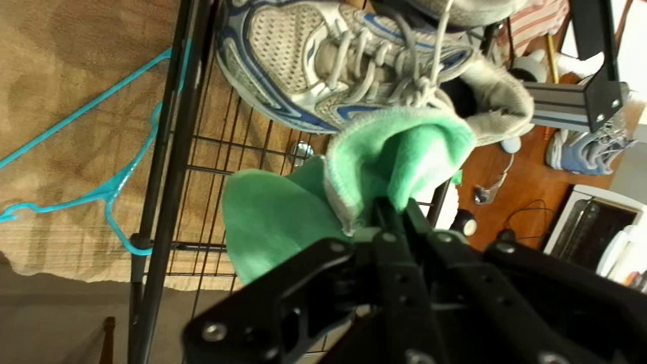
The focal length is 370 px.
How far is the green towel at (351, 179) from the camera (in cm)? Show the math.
Physical span ≈ 12.6 cm
Opposite edges: (226, 237), (468, 126)
Span in pixels = √((468 - 226)² + (237 - 126)²) = 266 px
Distance from the camera = focal length × physical span / span in pixels = 370 × 12.6 / 266 = 17.5 cm
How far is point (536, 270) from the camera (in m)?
0.109
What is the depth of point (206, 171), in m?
0.558
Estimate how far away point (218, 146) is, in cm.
61.0
